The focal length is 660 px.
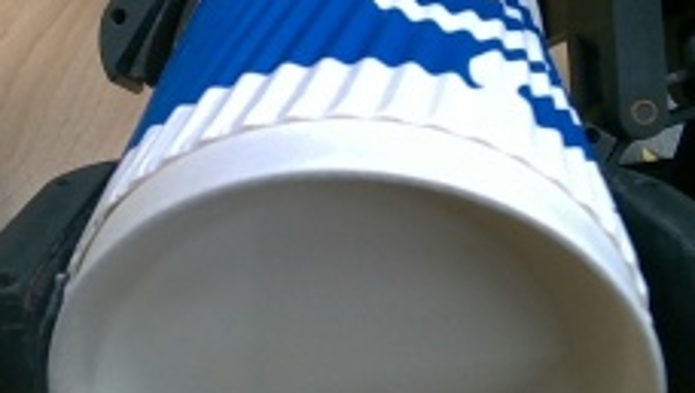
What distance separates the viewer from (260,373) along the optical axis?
70 millimetres

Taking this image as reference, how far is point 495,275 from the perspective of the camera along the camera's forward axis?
65 mm

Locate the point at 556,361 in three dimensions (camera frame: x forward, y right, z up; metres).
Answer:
(0.069, 0.021, -0.016)

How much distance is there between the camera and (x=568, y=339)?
0.222 ft

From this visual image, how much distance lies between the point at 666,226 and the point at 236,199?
5.2 centimetres

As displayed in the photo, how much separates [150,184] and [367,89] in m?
0.02

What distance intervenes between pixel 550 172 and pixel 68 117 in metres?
0.22

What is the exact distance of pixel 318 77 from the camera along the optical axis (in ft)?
0.21

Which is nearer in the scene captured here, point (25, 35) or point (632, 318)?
point (632, 318)

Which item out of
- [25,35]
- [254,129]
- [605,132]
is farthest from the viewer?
[25,35]

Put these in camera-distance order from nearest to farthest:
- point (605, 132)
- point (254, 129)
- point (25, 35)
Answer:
point (254, 129), point (605, 132), point (25, 35)

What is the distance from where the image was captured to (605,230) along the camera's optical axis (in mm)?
65

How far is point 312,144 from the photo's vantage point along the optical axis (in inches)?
2.26

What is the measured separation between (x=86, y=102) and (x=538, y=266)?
0.23 m

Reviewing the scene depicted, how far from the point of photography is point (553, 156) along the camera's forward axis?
6.5cm

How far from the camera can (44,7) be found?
10.78 inches

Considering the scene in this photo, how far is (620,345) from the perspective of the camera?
66mm

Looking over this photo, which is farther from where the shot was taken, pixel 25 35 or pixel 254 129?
pixel 25 35

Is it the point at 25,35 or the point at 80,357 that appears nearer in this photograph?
the point at 80,357

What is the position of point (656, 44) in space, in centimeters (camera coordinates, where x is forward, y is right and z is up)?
(12.4, 5.5, 2.8)

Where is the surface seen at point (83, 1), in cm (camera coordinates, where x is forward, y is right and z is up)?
(28.6, -12.1, 8.9)

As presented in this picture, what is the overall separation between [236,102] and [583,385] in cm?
4.5
